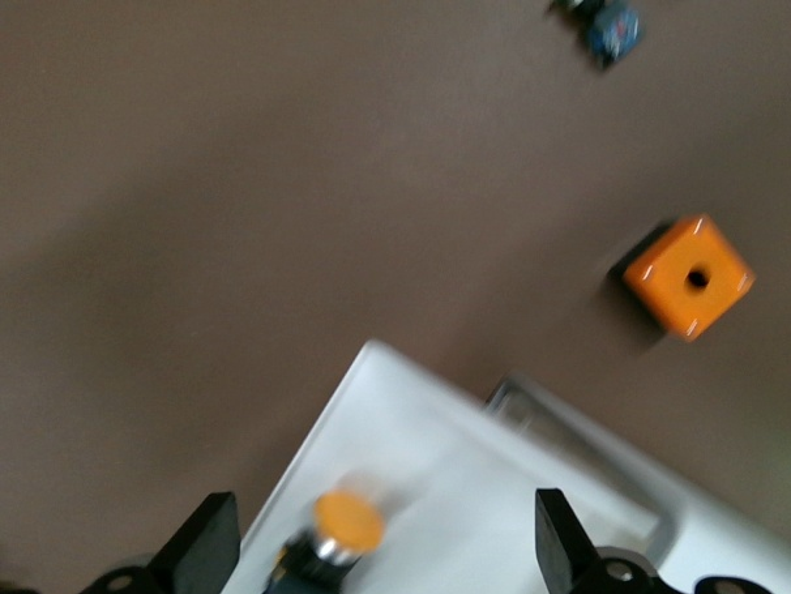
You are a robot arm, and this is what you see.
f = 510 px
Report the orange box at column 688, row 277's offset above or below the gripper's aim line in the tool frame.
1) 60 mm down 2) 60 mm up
2
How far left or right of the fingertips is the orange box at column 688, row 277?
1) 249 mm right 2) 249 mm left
1
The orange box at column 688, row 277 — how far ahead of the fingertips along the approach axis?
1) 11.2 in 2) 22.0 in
1
